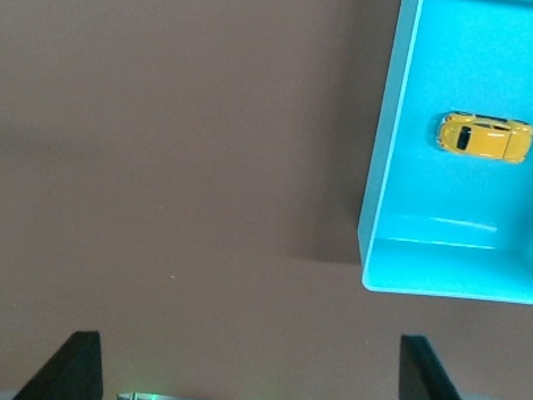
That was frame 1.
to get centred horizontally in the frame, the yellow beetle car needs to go left.
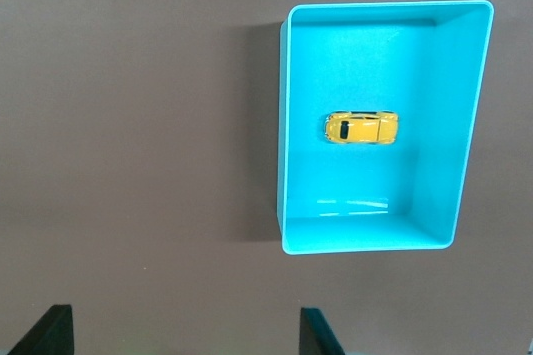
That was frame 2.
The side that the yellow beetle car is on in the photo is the right.
